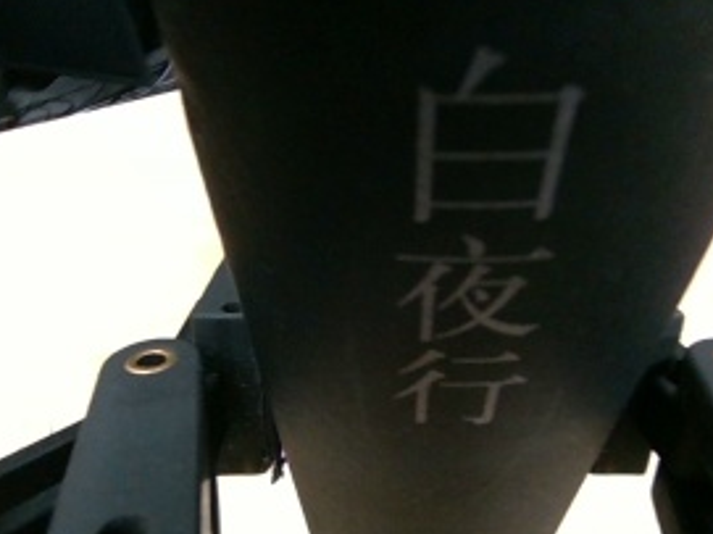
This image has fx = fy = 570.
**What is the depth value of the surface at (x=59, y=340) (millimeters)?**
The camera is 200 mm from the surface at (x=59, y=340).

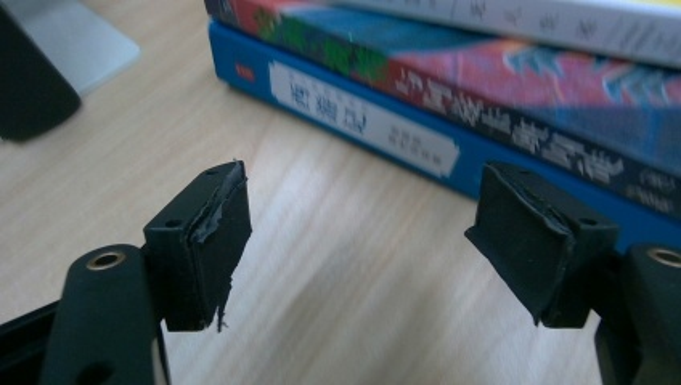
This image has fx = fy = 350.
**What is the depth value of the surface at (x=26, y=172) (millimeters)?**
The camera is 156 mm from the surface at (x=26, y=172).

